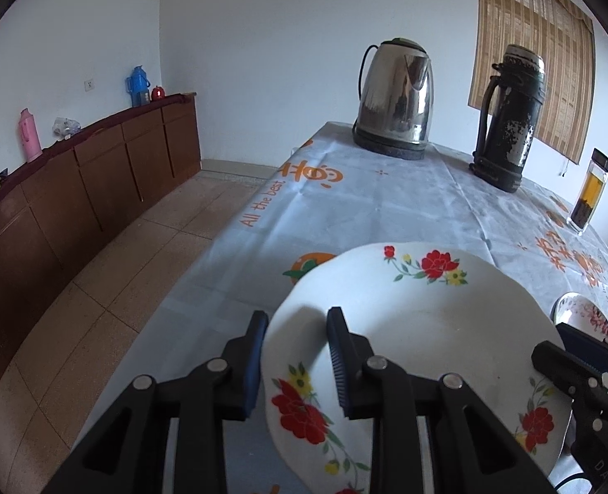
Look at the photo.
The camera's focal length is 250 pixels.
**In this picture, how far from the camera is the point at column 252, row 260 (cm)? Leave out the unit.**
20.8

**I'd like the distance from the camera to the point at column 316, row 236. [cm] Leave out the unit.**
23.8

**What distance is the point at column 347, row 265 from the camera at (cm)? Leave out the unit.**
15.2

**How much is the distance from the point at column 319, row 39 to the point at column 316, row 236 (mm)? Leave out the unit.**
1766

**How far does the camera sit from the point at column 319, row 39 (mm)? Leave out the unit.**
1295

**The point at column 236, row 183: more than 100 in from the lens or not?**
no

